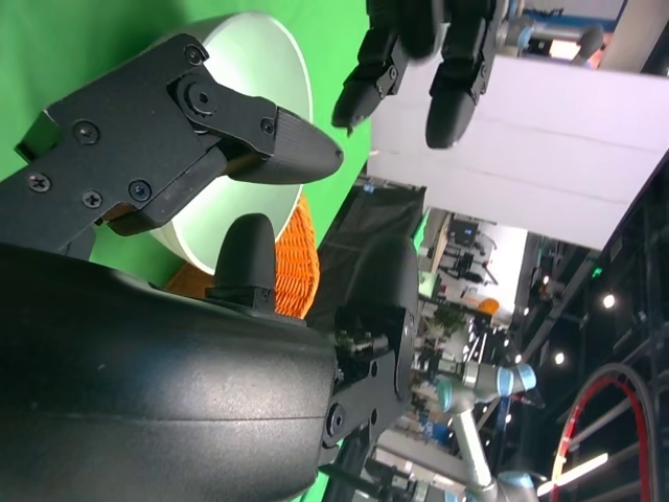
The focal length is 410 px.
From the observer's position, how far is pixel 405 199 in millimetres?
1320

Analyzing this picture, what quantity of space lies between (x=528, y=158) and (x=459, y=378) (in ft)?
4.517

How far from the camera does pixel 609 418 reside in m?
4.225

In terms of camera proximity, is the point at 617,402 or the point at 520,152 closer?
the point at 520,152

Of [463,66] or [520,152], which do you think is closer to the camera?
[463,66]

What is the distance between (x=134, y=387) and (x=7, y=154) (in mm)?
283

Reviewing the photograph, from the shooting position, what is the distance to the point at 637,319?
13.687 feet

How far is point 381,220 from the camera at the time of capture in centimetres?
126.7

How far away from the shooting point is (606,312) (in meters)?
4.760

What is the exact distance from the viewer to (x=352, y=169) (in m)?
0.913

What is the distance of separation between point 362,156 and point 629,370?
13.974ft

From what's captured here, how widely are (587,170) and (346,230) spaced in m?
1.512

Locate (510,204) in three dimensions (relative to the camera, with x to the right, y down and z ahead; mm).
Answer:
(1003, -269, 2385)

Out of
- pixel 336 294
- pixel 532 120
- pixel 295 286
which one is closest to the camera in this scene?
pixel 295 286

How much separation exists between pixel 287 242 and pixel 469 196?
6.958ft

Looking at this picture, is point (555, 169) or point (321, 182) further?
point (555, 169)

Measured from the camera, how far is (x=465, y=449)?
135.8 centimetres

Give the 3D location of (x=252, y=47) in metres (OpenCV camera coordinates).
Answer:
(-0.080, -0.185, 0.368)

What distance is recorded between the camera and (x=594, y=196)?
2.139 metres

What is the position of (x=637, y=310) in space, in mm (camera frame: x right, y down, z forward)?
(3123, 632, 4223)

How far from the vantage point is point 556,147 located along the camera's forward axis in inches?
78.74

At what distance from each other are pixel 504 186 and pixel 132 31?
2.270 metres

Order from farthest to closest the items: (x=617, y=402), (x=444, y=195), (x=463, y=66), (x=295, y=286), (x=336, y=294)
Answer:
(x=617, y=402) → (x=444, y=195) → (x=336, y=294) → (x=295, y=286) → (x=463, y=66)
